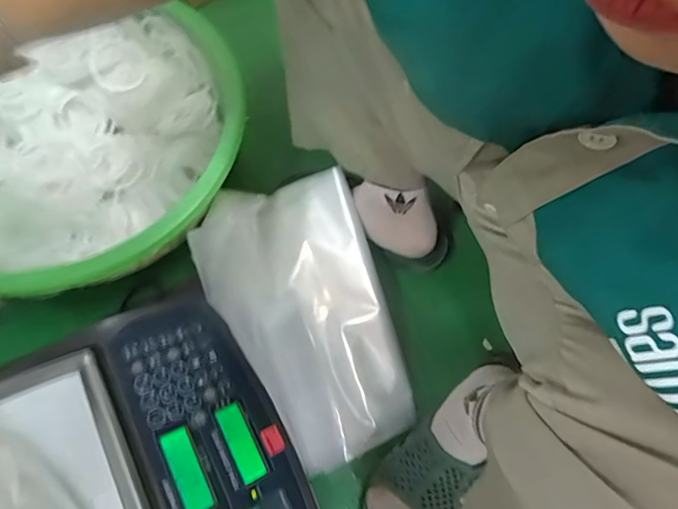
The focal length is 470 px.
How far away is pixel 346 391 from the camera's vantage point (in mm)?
563

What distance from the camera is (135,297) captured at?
600mm

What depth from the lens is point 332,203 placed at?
0.586 meters

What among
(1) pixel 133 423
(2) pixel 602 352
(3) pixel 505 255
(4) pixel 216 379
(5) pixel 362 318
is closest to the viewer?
(2) pixel 602 352

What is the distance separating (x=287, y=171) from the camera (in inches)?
33.02

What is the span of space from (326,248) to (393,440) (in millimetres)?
245

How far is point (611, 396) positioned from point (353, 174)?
412 millimetres

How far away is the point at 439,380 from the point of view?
60.4 cm

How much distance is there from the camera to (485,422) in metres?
0.433

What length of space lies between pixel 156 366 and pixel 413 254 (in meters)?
0.323

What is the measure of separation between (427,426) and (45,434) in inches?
14.53

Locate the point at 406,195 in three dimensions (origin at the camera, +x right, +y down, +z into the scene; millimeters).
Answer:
(79, -69, 546)

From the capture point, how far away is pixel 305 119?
569mm

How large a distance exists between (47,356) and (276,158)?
480 mm

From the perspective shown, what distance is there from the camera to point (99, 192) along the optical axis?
579 mm

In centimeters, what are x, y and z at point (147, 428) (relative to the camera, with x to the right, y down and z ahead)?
(-18.2, 16.5, 44.3)

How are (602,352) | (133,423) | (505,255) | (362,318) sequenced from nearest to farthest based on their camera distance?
1. (602,352)
2. (505,255)
3. (133,423)
4. (362,318)

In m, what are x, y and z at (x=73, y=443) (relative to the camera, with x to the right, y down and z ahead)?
(-0.237, 0.169, 0.416)

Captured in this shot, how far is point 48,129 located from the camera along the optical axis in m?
0.624

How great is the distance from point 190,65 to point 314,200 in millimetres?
275

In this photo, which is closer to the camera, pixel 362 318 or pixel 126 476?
pixel 126 476

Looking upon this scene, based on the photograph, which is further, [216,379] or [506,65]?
[216,379]

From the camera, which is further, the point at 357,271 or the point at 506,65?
the point at 357,271
